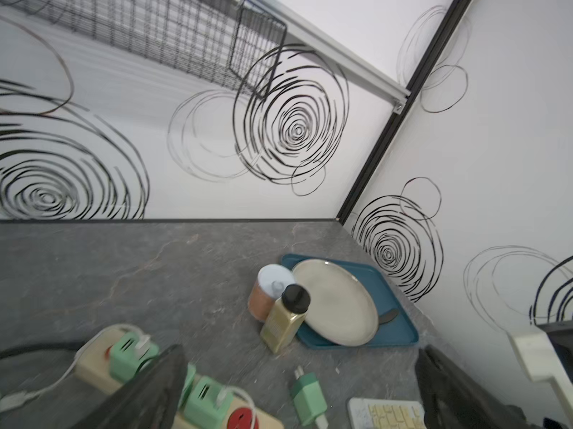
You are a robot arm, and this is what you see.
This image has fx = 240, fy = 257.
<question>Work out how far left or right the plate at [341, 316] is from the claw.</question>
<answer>right 8.1 cm</answer>
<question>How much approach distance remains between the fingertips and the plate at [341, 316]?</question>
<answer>29.1 cm</answer>
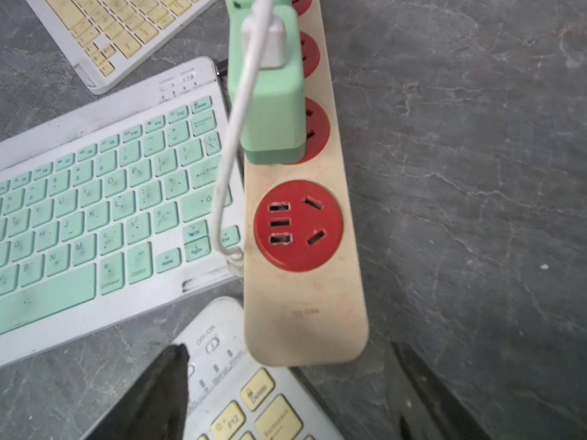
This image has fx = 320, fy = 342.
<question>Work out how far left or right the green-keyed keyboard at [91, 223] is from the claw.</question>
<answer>left 11.6 cm</answer>
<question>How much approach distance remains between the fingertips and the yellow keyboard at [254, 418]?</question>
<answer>1.4 cm</answer>
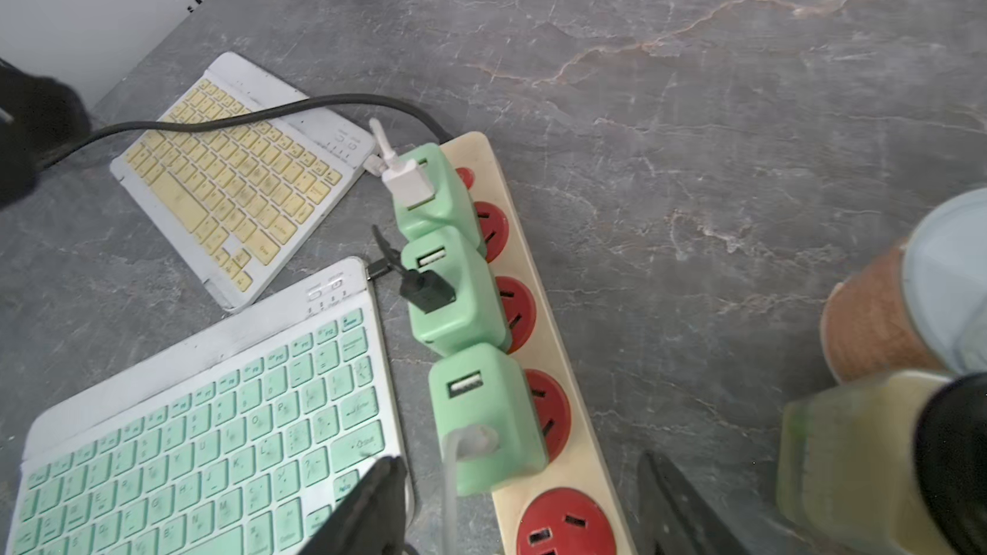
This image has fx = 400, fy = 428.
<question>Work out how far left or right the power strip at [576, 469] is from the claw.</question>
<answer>right 2.0 cm</answer>
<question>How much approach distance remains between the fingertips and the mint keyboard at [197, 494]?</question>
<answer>7.2 cm</answer>
